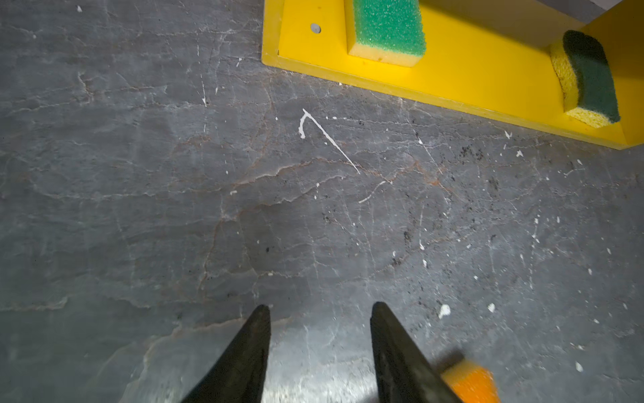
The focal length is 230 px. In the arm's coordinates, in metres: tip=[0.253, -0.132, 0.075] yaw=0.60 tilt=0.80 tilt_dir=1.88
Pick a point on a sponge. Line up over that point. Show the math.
Sponge: at (385, 37)
Spot straight below the gripper: (291, 300)
Offset right in the image ≈ 0.066 m
Offset up in the image ≈ 0.194 m
Image right, in the arm's axes = (cos(yaw), sin(yaw)) = (cos(0.60), sin(0.60)) = (0.825, 0.565)
Image up, in the arm's axes = (-sin(yaw), cos(yaw)) = (-0.565, 0.825)
Move = offset right · image right + offset up · image up = 0.066 · (0.825, 0.565) + 0.194 · (-0.565, 0.825) = (-0.055, 0.197) m
Target = tip + move = (0.253, -0.132) + (-0.055, 0.197) = (0.198, 0.065) m
Length of the move = √((-0.055)² + 0.197²) = 0.205 m
Lined up to begin with (within 0.02 m)? 0.205 ≥ 0.02, so no
